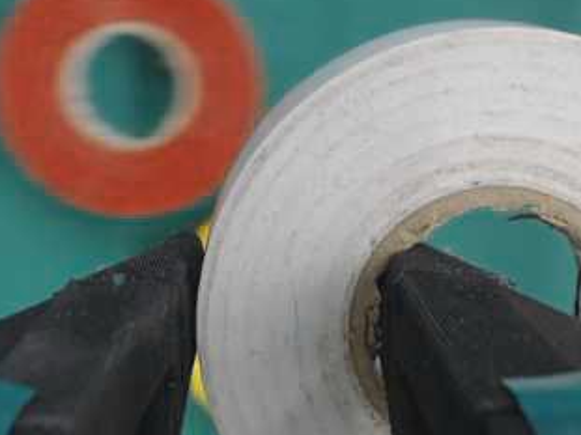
Locate the orange-red roll with one point.
Answer:
126,84
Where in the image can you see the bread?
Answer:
no bread visible
